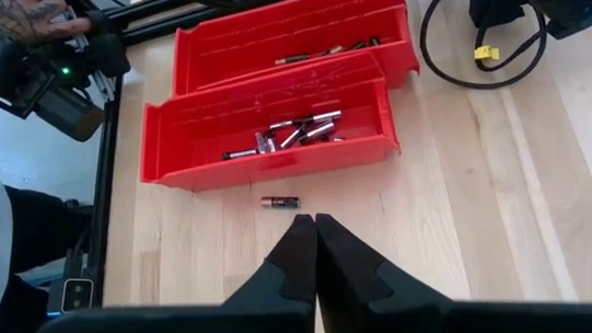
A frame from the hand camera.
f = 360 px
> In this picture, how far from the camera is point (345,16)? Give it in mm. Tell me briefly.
Looking through the camera, point (345,16) is about 470 mm away.
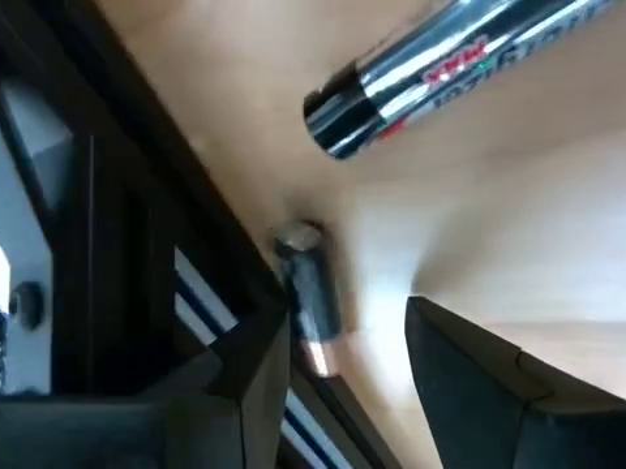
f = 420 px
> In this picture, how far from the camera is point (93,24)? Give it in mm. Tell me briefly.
Looking through the camera, point (93,24) is about 88 mm away.
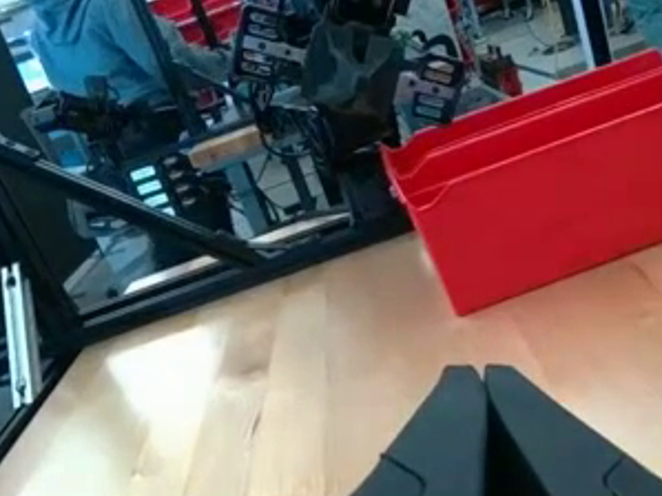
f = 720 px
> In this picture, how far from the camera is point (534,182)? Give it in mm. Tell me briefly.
Looking through the camera, point (534,182) is about 489 mm away.
